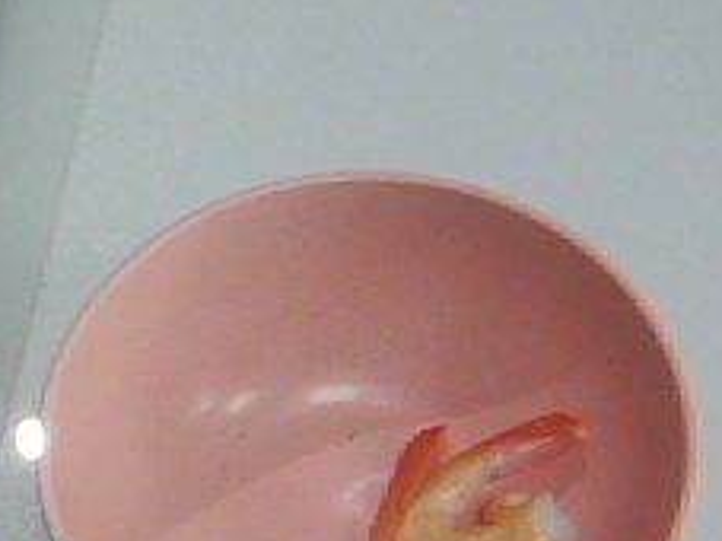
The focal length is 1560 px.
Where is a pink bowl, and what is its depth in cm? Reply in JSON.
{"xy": [217, 307], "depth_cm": 35.8}
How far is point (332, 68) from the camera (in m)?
0.452
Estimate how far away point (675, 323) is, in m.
0.401
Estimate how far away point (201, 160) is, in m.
0.436
